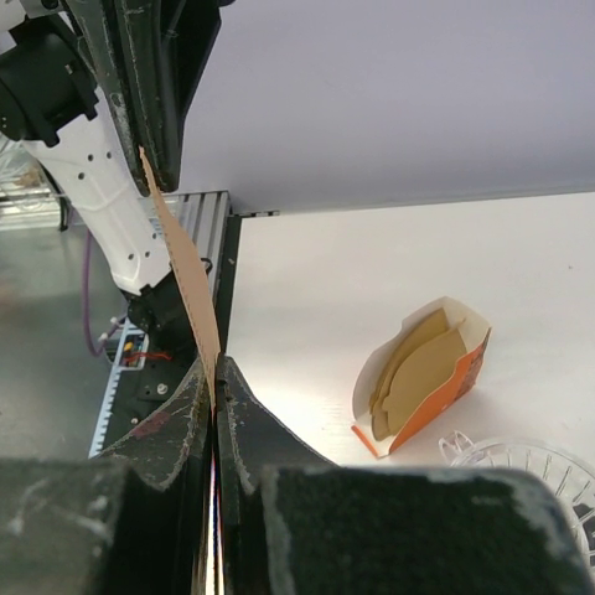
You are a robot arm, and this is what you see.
longest side of the orange box near column 428, row 366	187 mm
the orange box near column 428, row 366 z distance from camera	505 mm
